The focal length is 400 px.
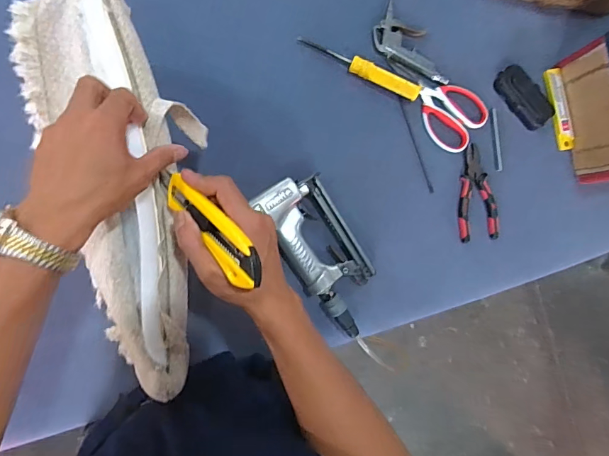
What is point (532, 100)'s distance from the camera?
2.139 ft

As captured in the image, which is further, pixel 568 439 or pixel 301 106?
pixel 568 439

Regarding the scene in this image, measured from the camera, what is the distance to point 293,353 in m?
0.361

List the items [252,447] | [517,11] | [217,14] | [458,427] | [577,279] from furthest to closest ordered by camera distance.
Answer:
1. [577,279]
2. [458,427]
3. [517,11]
4. [217,14]
5. [252,447]

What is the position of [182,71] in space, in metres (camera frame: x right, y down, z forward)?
(-0.181, -0.232, 0.602)

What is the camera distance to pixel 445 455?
133.0 cm

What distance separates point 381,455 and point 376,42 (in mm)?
566

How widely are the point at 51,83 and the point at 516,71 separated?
2.144 ft

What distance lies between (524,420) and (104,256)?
158.2 cm

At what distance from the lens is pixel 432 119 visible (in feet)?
2.102

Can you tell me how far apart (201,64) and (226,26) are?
67 mm

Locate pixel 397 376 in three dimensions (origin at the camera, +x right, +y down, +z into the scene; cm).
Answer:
(31.3, 50.1, 134.3)

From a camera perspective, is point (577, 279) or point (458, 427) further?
point (577, 279)

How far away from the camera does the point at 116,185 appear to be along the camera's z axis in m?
0.325

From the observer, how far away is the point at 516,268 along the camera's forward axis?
655mm

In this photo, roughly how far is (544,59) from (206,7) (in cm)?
55.3

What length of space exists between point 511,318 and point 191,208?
1372 mm

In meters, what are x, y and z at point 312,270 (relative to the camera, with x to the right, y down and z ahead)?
(0.011, 0.061, 0.582)

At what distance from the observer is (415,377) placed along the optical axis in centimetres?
136.0

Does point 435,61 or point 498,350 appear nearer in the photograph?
point 435,61

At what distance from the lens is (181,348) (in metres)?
0.394

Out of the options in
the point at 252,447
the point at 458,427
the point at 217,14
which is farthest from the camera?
the point at 458,427

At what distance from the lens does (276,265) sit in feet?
1.202
